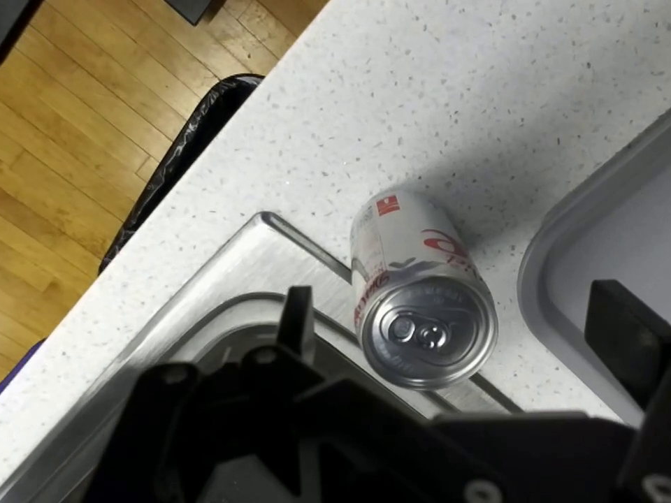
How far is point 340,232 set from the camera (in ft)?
0.963

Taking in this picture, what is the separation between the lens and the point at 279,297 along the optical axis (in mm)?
309

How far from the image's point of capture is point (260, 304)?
0.311m

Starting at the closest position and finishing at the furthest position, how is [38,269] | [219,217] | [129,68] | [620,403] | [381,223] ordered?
[381,223]
[219,217]
[620,403]
[129,68]
[38,269]

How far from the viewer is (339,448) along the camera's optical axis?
0.088 metres

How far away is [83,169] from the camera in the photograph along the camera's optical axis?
117.0cm

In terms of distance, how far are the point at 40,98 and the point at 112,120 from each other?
0.485ft

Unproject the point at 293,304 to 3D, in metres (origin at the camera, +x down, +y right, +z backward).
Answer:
(0.015, -0.012, -0.144)

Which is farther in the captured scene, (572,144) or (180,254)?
(180,254)

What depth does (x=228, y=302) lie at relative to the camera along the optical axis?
311mm

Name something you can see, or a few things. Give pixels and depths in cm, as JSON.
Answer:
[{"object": "wooden floor", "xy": [42, 175], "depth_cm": 117.6}]

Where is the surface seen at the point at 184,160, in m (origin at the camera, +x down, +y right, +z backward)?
(-0.112, -0.186, -0.634)

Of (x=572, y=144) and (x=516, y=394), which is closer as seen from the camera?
(x=572, y=144)

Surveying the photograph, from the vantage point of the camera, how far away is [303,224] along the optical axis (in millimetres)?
291

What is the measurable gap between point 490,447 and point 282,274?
0.735 feet

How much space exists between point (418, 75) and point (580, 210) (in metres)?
0.112

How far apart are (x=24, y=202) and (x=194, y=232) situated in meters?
1.112

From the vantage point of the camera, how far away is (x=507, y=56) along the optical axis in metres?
0.253
